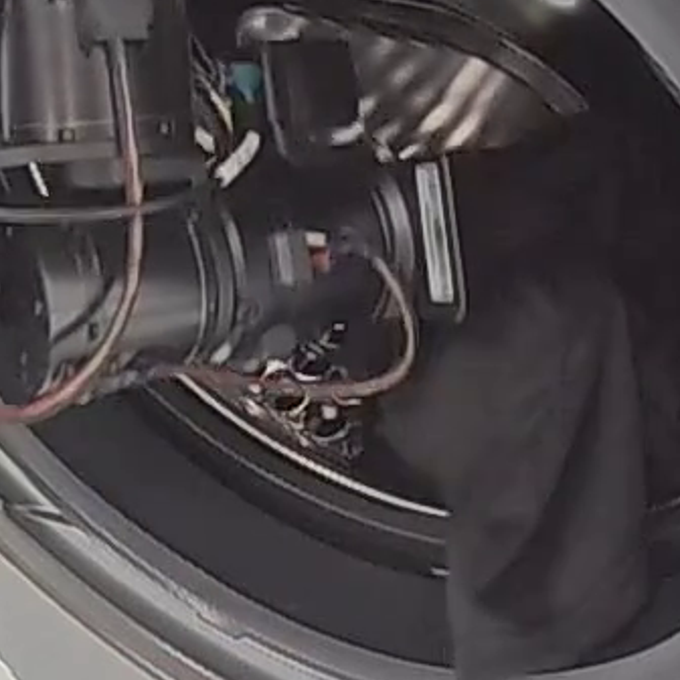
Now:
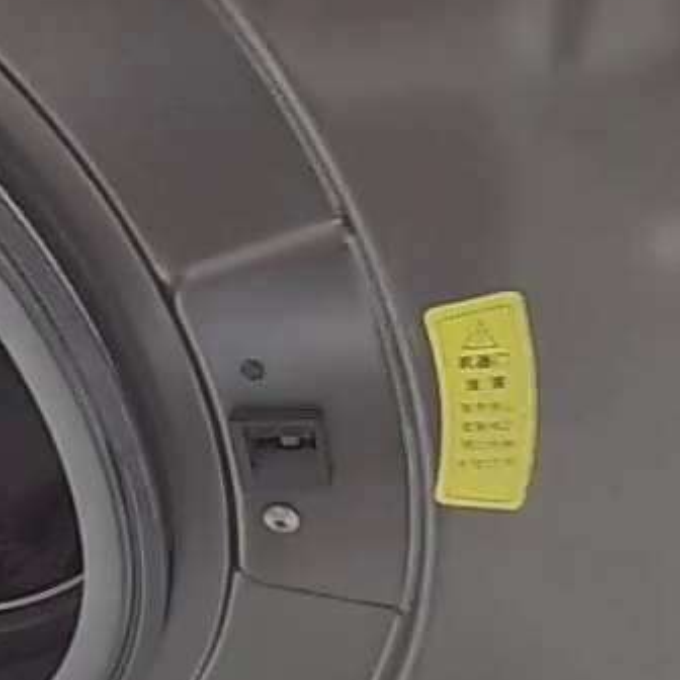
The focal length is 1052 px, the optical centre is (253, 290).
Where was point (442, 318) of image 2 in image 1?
out of view
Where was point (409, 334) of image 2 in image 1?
out of view
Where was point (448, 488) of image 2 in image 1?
out of view
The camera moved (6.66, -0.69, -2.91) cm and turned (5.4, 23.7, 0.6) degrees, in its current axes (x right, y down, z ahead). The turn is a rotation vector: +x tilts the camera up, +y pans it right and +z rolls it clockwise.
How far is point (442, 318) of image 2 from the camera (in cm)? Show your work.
In image 1: out of view, so can't triangulate
Depth ≈ 20.1 cm
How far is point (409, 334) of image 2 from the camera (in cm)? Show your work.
In image 1: out of view, so can't triangulate
Depth ≈ 20.5 cm
